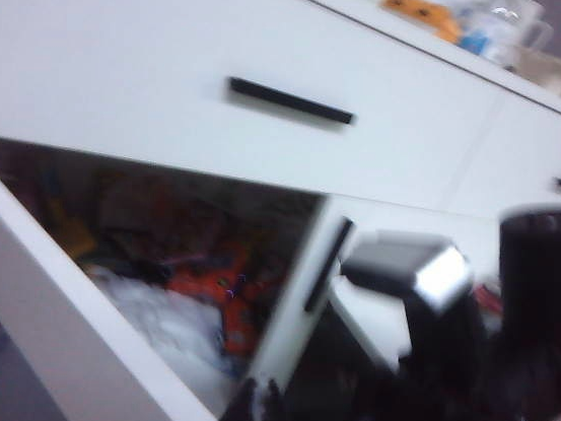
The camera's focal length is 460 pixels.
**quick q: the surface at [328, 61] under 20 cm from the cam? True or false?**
false

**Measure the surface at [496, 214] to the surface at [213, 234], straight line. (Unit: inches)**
21.4 in

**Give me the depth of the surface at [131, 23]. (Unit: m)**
0.378 m

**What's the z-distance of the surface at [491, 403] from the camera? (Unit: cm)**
22.0 cm

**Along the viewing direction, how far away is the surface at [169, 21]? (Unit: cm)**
38.9 cm

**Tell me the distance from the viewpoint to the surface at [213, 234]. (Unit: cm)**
96.7 cm

